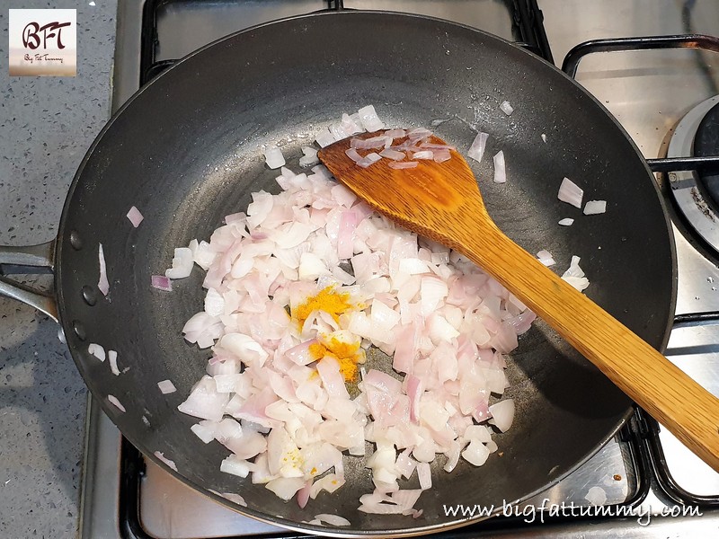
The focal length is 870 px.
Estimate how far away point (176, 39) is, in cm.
44.4
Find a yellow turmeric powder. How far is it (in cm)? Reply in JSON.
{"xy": [332, 343], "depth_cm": 38.0}
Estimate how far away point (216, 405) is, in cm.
37.3
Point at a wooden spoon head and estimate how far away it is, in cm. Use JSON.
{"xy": [412, 189], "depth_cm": 40.6}
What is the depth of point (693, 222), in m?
0.40
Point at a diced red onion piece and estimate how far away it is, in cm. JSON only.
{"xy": [102, 272], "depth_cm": 37.9}
